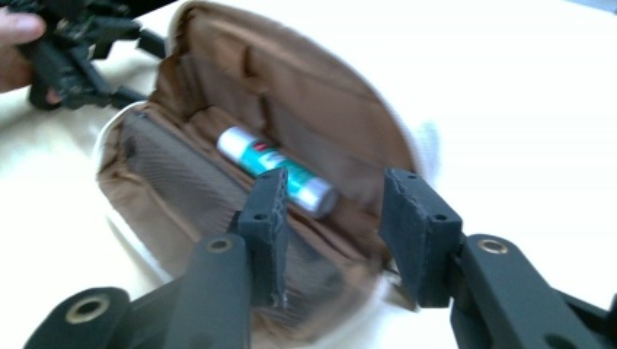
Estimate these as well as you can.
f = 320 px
### The spot at (354, 61) and the tube at (301, 183): which one is nearer to the camera? Tell me briefly.
The spot at (354, 61) is closer.

### What distance is the spot at (539, 261) from the camera at? Tell me briefly.
The camera is 7.4 inches from the spot at (539, 261).

### Along the viewing direction, how far away is the spot at (24, 316)? Tell me briefly.
7.7 inches from the camera.

### Compare the depth of the spot at (133, 26) and the spot at (124, 236); which is closer to the camera? Tell me briefly.
The spot at (124, 236), I think.

### What is the distance between the spot at (24, 316) and the tube at (301, 183), measured point to point? Tell me briefly.
Roughly 7.6 inches in a straight line.

### depth from camera for the spot at (363, 207)
Tell me briefly.
The camera is 7.2 inches from the spot at (363, 207).

### Let me know the depth of the spot at (304, 44). Tell me briefly.
The camera is 6.3 inches from the spot at (304, 44).

